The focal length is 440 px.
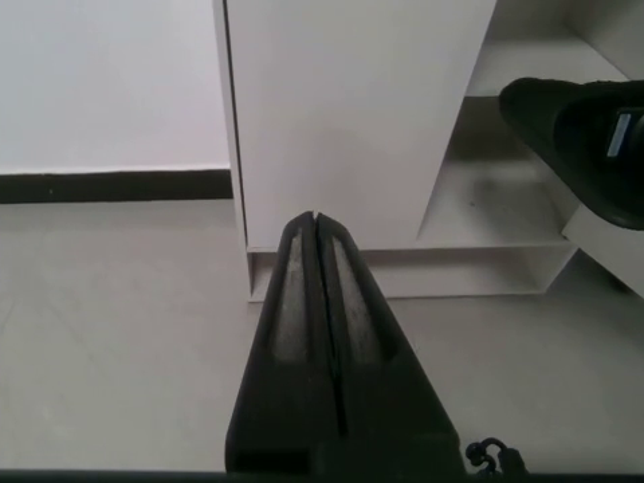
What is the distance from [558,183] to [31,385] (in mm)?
742

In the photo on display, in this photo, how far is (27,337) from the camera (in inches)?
22.50

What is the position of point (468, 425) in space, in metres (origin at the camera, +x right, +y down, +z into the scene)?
(0.181, 0.230, 0.563)

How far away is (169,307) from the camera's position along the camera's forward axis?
0.620m

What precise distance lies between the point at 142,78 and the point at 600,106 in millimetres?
539

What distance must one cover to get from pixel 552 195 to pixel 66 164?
2.395 ft

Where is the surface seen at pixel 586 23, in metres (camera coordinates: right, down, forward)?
(0.316, -0.262, 0.563)

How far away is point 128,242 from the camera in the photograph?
26.88 inches

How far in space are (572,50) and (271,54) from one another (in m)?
0.395

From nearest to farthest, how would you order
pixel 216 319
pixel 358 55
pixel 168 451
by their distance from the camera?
pixel 358 55 → pixel 168 451 → pixel 216 319

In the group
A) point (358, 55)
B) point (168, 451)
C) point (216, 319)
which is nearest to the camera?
point (358, 55)

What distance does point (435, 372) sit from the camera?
1.969 feet

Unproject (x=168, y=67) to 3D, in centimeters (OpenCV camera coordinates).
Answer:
(-21.4, -24.1, 59.4)

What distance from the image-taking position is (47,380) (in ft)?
1.772

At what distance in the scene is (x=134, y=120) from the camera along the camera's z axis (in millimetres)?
643

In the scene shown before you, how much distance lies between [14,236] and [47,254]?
0.245 ft

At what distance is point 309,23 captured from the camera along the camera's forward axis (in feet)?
1.152

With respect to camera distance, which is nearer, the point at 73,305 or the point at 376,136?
the point at 376,136

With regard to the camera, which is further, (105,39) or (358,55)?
(105,39)

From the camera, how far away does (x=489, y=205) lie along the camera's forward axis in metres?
0.623

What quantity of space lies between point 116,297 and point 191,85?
12.88 inches

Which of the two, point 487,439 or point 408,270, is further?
point 408,270

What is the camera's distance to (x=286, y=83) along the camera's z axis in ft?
1.262
